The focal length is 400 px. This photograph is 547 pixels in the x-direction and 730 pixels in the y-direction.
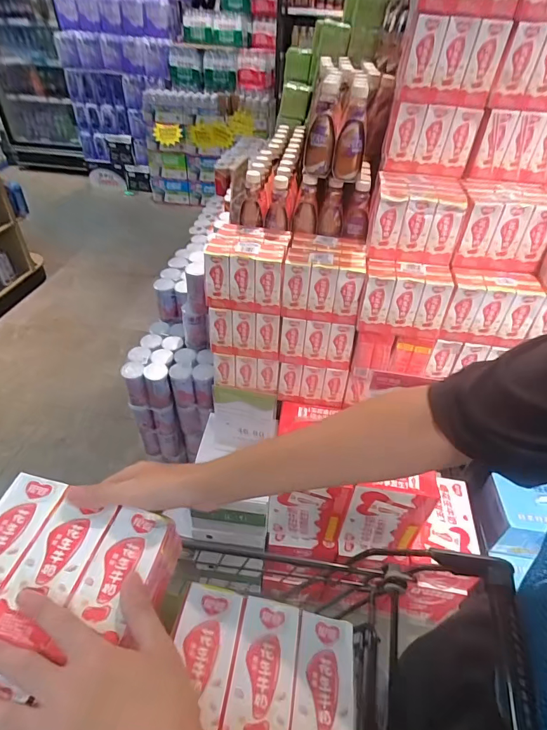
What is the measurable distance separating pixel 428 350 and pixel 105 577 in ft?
2.51

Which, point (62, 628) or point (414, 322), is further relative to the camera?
point (414, 322)

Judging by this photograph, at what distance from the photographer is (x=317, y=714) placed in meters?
0.34

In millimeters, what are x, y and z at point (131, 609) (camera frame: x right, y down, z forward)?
(-111, 191, 313)

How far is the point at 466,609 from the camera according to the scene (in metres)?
0.59

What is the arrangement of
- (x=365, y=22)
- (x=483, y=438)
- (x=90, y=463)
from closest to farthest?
(x=483, y=438)
(x=365, y=22)
(x=90, y=463)

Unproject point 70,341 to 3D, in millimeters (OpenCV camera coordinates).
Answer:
(-1068, -122, 2109)

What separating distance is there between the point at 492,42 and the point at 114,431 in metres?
1.70

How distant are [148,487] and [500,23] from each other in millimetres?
934

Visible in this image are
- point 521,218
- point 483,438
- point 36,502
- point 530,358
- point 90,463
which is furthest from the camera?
point 90,463

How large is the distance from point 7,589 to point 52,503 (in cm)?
7.5

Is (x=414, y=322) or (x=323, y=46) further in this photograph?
(x=323, y=46)

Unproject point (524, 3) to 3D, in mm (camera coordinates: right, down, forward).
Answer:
(421, -606, 671)

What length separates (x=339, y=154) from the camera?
32.58 inches

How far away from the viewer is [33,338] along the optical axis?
2.11 meters

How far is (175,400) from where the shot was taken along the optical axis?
1.20m

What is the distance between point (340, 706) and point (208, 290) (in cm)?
73.9

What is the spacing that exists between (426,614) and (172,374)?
3.464 ft

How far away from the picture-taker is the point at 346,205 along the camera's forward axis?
897 millimetres

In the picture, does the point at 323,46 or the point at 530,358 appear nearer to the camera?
the point at 530,358

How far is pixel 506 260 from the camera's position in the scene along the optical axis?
2.686ft

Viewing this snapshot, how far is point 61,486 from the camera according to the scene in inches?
15.56

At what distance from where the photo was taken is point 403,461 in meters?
0.37
